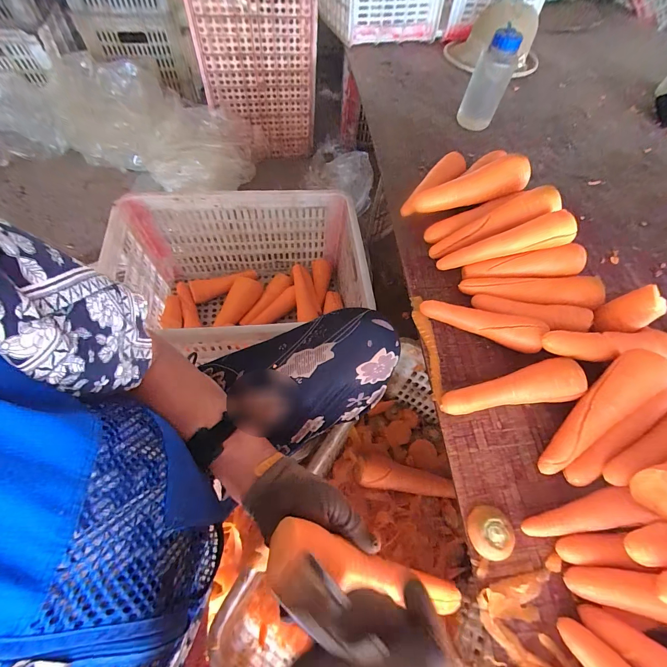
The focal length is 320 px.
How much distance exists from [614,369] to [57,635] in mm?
591

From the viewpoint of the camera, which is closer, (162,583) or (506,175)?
(162,583)

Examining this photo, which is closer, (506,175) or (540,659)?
(540,659)

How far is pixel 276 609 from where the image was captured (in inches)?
20.09

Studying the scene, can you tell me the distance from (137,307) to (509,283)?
1.712 feet

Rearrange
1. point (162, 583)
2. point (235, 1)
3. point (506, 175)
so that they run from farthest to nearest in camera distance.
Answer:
point (235, 1), point (506, 175), point (162, 583)

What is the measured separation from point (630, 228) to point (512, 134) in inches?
12.64

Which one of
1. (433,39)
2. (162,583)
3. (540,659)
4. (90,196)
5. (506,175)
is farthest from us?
(90,196)

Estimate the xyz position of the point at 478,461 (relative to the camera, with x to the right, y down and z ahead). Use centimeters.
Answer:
(19.2, 17.0, 42.7)

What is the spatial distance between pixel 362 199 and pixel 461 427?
81.8cm

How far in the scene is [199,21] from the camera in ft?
2.772

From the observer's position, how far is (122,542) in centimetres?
23.6

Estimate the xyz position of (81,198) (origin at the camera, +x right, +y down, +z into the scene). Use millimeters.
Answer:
(-863, -463, 1102)

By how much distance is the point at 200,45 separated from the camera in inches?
34.82

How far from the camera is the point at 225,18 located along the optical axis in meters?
0.852

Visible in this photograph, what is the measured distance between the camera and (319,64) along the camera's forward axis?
1.256m

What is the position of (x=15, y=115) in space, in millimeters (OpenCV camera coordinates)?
(-1032, -709, 1047)

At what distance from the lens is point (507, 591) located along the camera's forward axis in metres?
0.360

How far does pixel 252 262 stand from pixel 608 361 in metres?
0.805

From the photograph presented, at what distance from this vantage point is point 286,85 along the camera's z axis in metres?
1.015

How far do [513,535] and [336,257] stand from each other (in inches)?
28.15

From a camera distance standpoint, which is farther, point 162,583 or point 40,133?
point 40,133

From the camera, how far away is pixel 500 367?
0.479 meters
